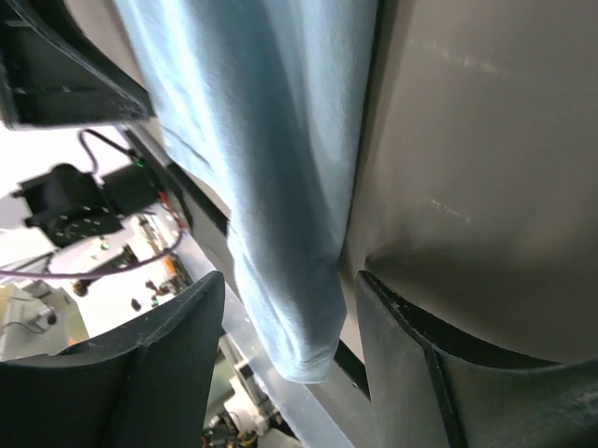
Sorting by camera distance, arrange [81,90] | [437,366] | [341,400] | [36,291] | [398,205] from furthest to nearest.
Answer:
[36,291], [341,400], [81,90], [398,205], [437,366]

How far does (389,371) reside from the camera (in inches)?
3.80

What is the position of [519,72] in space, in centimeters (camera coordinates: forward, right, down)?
(6.6, 4.0, -2.8)

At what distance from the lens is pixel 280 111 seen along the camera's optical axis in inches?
4.35

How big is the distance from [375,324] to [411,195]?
41 millimetres

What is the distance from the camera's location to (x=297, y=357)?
0.527ft

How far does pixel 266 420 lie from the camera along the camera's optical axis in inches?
36.06

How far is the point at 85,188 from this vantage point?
17.11 inches

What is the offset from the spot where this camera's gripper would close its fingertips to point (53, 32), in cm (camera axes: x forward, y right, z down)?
(7.1, -14.5, -13.9)

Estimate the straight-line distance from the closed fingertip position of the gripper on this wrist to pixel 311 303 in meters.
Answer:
0.014

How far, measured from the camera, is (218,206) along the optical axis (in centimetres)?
32.3

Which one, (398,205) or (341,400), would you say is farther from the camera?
(341,400)

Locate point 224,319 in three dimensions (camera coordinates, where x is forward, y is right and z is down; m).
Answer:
(0.711, -0.144, 0.180)

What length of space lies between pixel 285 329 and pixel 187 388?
68mm

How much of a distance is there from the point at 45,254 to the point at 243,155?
43.5cm

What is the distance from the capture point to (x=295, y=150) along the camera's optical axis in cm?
11.9

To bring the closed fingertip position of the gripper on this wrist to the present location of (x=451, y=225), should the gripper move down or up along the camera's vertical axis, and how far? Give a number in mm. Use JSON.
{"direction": "up", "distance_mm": 21}

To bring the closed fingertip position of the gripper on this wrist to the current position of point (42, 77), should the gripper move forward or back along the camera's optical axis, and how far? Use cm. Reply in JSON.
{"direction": "forward", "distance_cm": 8.4}

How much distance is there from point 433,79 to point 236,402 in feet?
3.398

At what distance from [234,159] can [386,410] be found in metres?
0.085

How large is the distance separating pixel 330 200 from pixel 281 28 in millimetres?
56

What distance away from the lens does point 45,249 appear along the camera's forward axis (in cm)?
42.6

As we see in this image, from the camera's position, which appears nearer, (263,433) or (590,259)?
(590,259)

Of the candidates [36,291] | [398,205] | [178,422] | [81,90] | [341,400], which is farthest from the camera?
[36,291]

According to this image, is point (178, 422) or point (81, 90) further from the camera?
point (81, 90)

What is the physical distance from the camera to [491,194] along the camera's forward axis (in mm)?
84

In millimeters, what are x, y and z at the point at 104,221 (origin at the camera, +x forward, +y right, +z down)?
(442, -237, -7)
